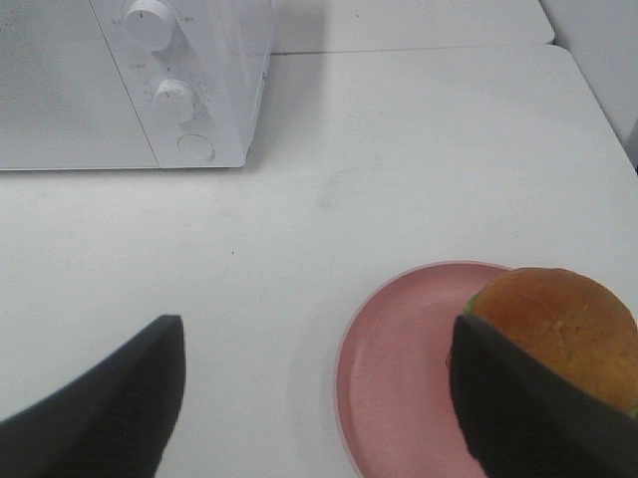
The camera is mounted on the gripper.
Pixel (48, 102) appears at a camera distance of 47.4cm.
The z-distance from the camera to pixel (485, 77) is 63.3cm.
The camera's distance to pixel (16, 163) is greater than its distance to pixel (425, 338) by 13.9cm.
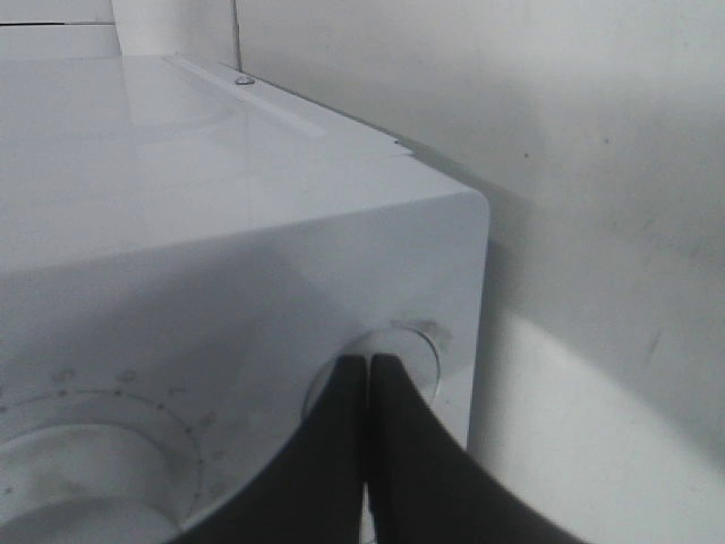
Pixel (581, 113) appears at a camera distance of 11.8cm.
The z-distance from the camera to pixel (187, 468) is 10.9cm.
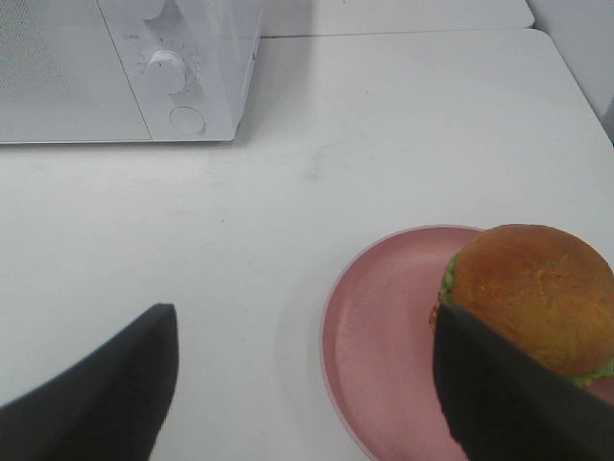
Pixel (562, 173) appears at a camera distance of 48.3cm.
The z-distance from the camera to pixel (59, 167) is 53.5cm.
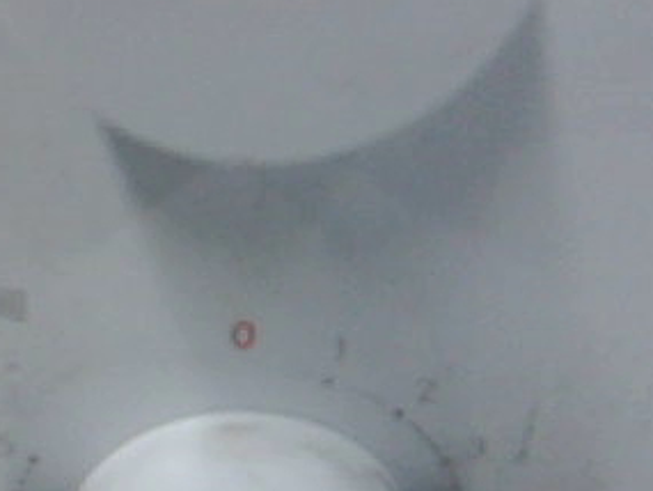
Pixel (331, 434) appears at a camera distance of 11.4cm.
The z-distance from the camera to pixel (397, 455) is 11.7cm.
